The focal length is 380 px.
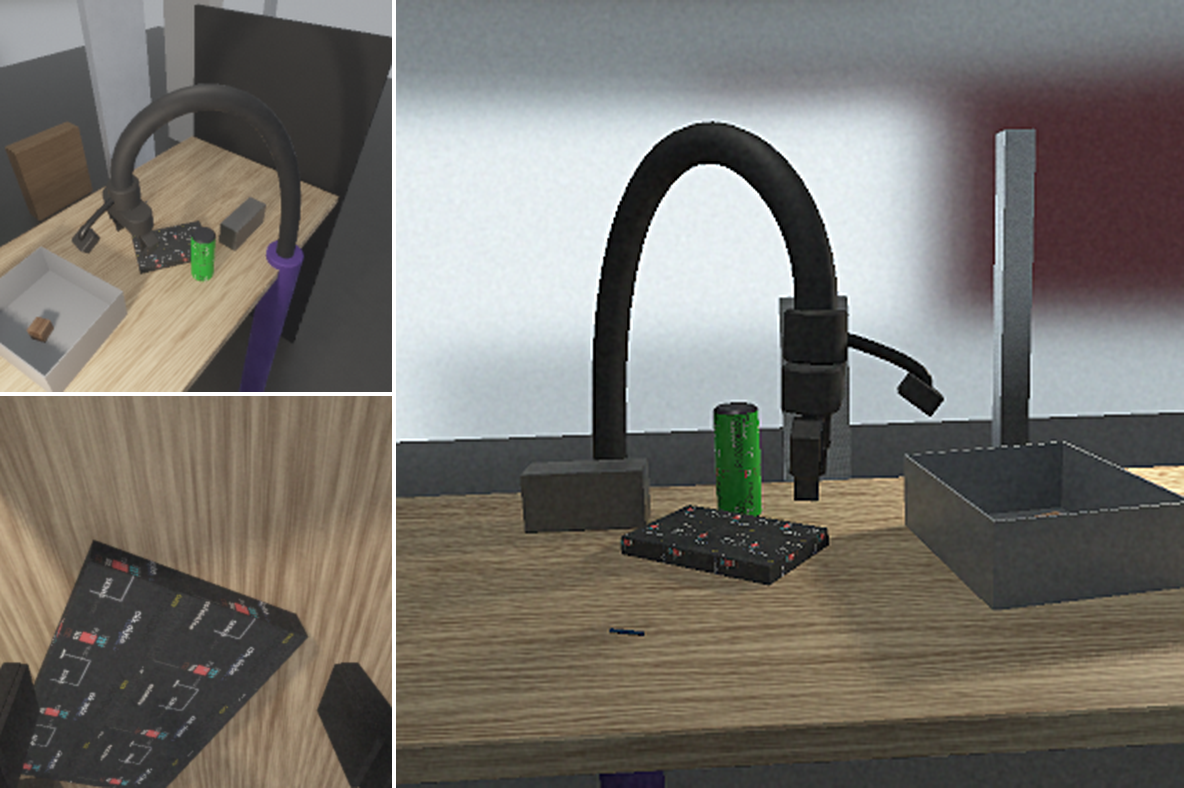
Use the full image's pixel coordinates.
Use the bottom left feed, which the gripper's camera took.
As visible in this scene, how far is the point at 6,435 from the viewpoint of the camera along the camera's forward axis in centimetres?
14.1

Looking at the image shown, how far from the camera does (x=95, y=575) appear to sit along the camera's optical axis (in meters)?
0.162

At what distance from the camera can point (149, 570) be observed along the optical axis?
0.579 feet

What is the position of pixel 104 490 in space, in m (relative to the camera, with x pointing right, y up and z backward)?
(-0.040, 0.044, -0.160)

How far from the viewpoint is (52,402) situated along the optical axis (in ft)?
0.449

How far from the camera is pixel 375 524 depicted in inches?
7.52

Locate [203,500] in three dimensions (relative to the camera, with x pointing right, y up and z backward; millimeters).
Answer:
(3, 41, -170)

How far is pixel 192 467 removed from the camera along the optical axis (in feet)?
0.525

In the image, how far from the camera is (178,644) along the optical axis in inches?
7.64

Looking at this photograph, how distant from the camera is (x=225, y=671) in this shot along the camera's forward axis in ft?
0.695

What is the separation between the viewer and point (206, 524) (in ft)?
0.583
